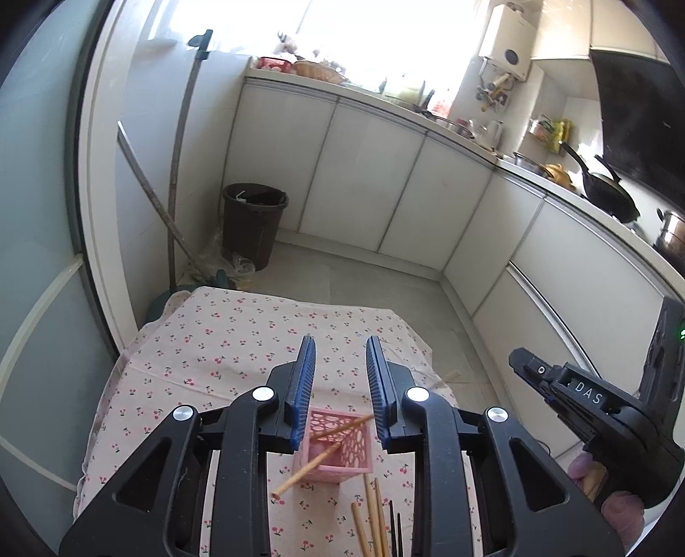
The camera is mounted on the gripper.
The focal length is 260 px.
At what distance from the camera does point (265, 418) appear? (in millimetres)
Depth: 71 millimetres.
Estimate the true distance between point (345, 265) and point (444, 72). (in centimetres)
I'd say 141.8 centimetres.
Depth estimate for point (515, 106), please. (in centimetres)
Approximately 117.9 centimetres.
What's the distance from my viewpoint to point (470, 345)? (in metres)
1.076 metres.
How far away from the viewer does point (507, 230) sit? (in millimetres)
The camera is 946 millimetres from point (507, 230).
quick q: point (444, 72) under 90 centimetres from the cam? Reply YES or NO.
NO
